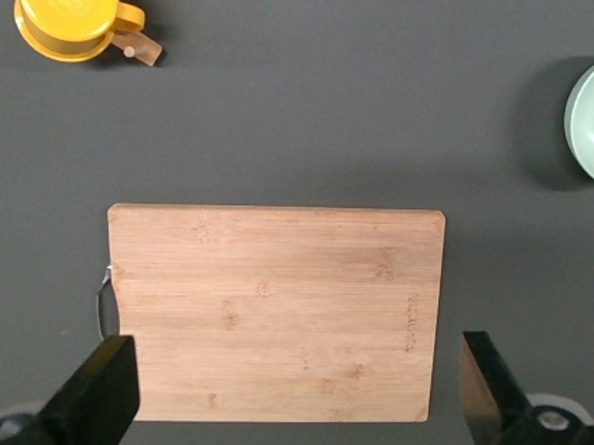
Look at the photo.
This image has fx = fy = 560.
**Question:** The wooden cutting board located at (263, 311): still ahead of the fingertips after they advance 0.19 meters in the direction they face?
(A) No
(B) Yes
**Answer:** B

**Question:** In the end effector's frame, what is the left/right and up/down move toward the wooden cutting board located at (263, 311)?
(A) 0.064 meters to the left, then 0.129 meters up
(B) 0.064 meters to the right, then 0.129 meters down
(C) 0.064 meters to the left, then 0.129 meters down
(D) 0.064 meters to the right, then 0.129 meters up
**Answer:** C

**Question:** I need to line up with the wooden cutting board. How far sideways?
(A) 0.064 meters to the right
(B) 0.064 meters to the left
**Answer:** B

